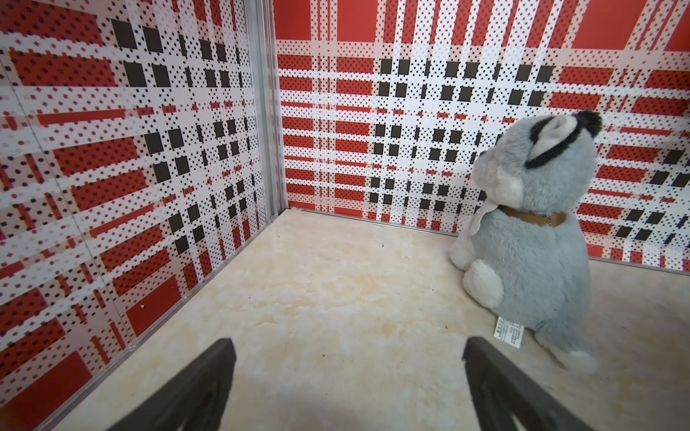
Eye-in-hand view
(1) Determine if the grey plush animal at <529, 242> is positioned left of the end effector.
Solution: no
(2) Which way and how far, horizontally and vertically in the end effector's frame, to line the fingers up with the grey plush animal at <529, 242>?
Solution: 204mm right and 63mm down
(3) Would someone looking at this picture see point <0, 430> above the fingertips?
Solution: no
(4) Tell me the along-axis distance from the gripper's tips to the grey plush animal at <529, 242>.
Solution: 166mm
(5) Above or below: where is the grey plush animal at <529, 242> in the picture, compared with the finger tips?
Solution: above
